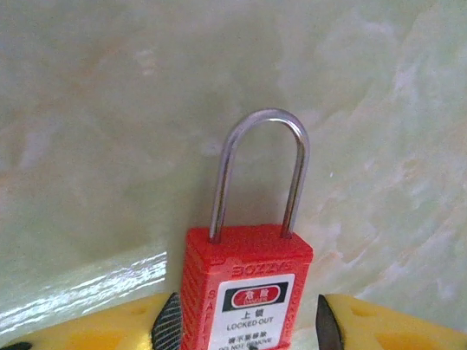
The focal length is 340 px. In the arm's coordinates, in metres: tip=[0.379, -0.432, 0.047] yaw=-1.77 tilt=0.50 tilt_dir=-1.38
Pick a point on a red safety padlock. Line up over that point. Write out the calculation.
Red safety padlock: at (245, 309)
Where the gripper would land: (238, 275)
Gap right in the image ≈ 0.003 m
Gap up in the image ≈ -0.014 m
Image right, in the arm's axes = (cos(yaw), sin(yaw)) = (cos(-1.77), sin(-1.77)) = (-0.198, -0.980)
Image up, in the arm's axes = (-sin(yaw), cos(yaw)) = (0.980, -0.198)
Move = gap right × image right + gap up × image up = 0.003 × (-0.198, -0.980) + (-0.014) × (0.980, -0.198) = (-0.014, 0.000) m
Target = tip + move = (0.379, -0.432) + (-0.014, 0.000) = (0.365, -0.432) m
Length of the move = √((-0.014)² + 0.000²) = 0.014 m
Already lined up (within 0.02 m)? 0.014 < 0.02, so yes
